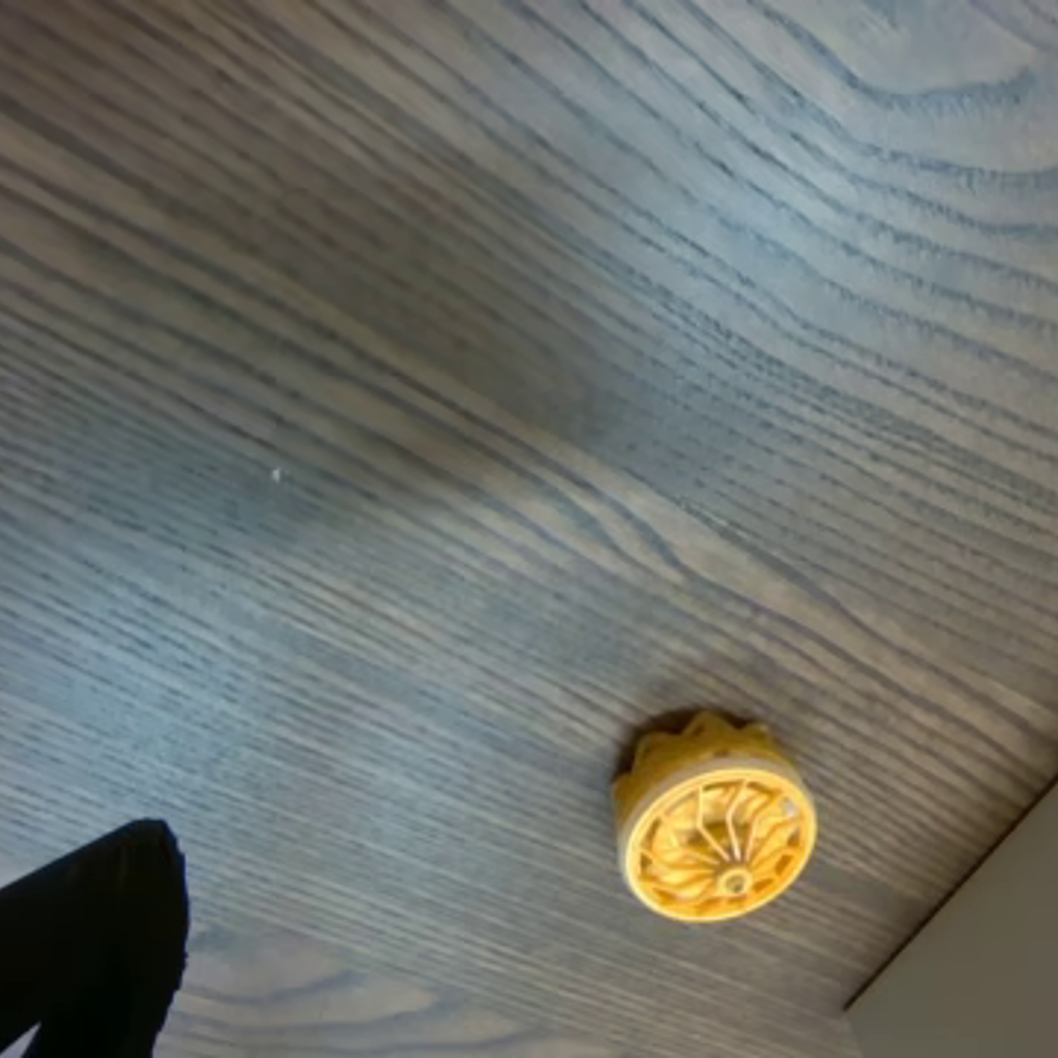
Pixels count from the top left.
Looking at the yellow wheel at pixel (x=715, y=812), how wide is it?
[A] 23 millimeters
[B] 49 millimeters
B
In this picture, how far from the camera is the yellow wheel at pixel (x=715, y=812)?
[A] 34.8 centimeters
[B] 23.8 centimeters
B
